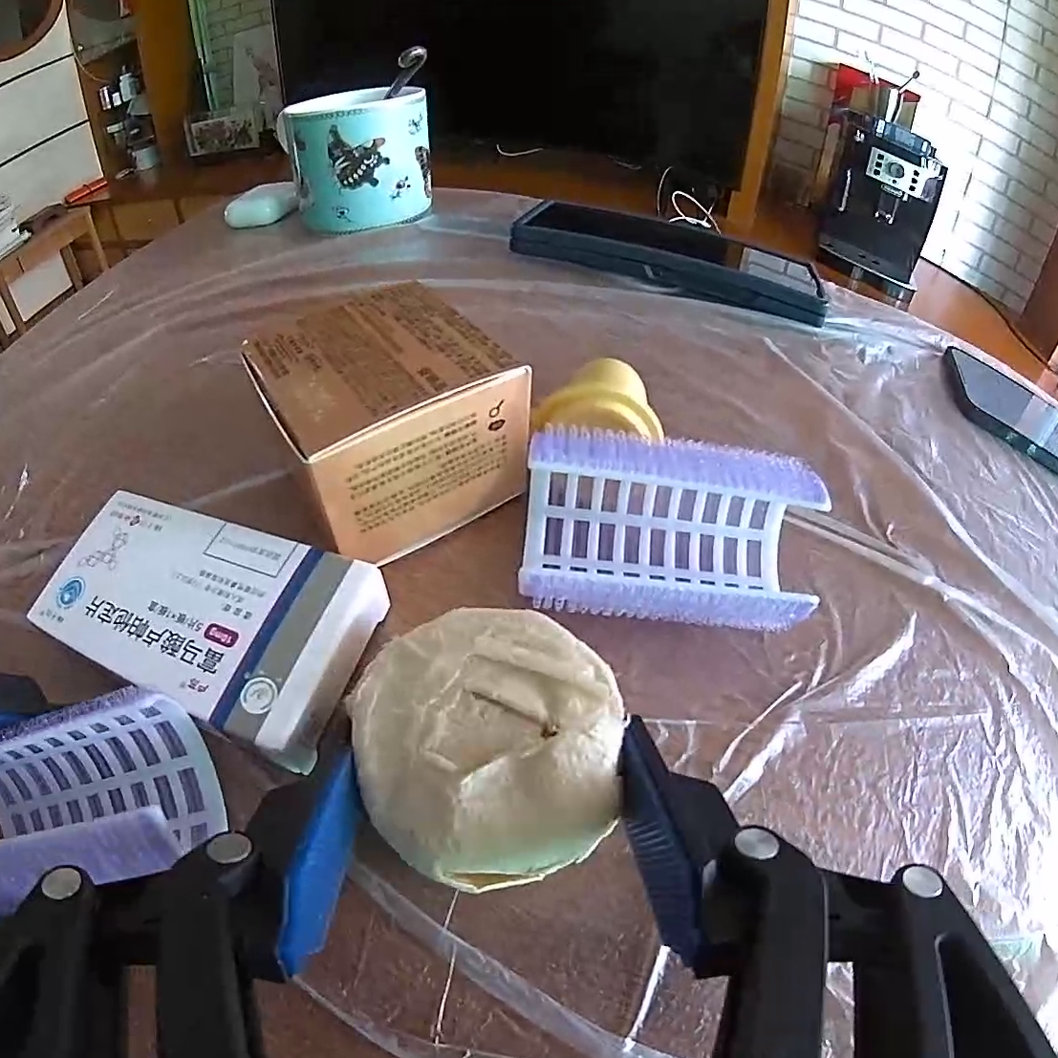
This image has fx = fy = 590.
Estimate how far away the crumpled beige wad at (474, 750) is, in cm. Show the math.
Actual size ≈ 5.0 cm
Endpoints: (352, 765), (624, 732)
Size in the image = √((624 − 352)² + (765 − 732)²) = 274 px
Distance from the camera = focal length × actual size ÷ size in the image = 590 × 5.0 ÷ 274 = 10.8 cm
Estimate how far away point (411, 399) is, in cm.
12.3
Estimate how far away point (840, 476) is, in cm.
17.6
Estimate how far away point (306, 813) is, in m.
0.085
